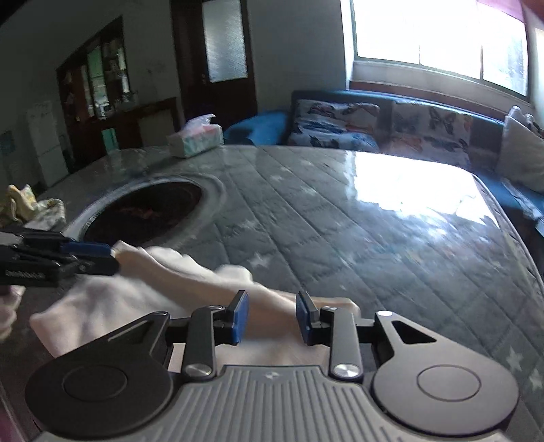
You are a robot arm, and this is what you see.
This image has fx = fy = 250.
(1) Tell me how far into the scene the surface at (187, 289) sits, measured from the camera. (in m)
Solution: 0.200 m
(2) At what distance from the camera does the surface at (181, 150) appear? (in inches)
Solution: 22.3 in
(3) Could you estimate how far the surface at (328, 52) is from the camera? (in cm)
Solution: 153.9 cm
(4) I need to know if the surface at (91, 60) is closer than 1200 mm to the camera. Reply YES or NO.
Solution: NO
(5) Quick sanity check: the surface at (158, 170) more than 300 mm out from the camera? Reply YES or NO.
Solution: YES
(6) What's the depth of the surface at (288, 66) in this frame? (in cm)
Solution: 171.3 cm
